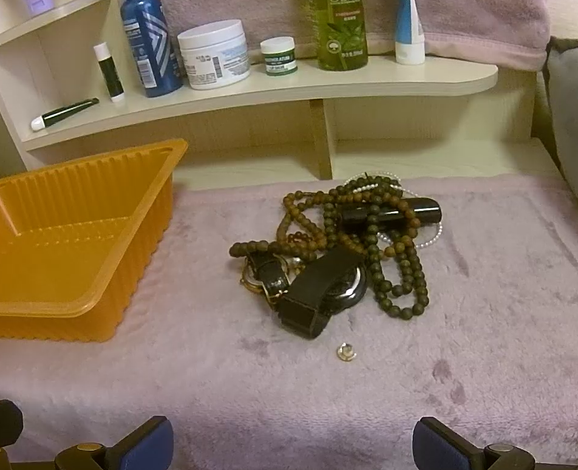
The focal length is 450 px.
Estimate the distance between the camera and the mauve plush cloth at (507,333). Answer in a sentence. In camera coordinates, the mauve plush cloth at (507,333) has a depth of 26.6 centimeters.
